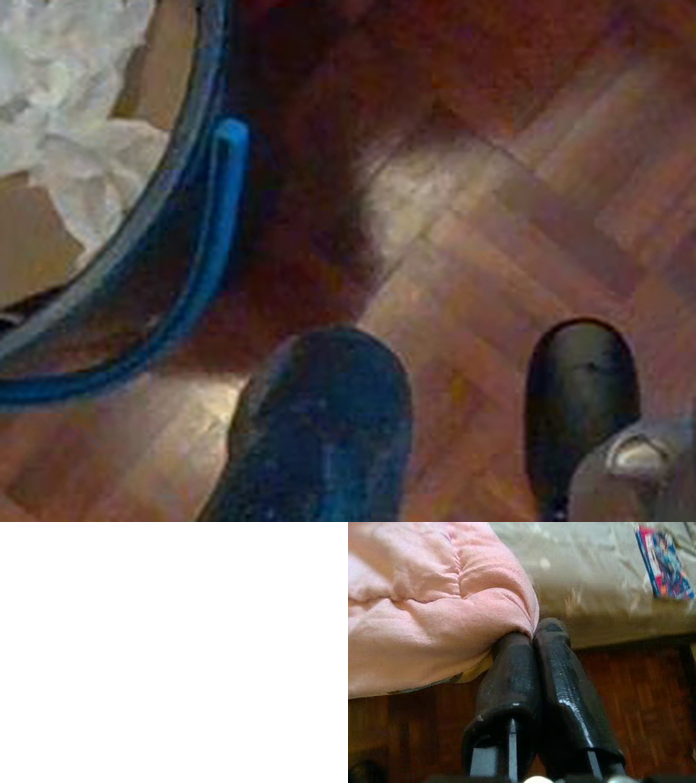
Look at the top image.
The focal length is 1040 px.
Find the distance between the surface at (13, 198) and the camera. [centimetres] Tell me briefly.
The range from the camera to the surface at (13, 198) is 53.3 cm.
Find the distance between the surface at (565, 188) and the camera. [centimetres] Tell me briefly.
The range from the camera to the surface at (565, 188) is 63.9 cm.
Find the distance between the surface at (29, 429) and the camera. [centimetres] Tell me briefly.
The range from the camera to the surface at (29, 429) is 67.7 cm.
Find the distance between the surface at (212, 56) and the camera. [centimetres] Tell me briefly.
The range from the camera to the surface at (212, 56) is 38.2 cm.
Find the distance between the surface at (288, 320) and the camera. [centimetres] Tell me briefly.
The range from the camera to the surface at (288, 320) is 65.8 cm.
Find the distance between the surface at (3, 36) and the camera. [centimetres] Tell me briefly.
The range from the camera to the surface at (3, 36) is 56.3 cm.
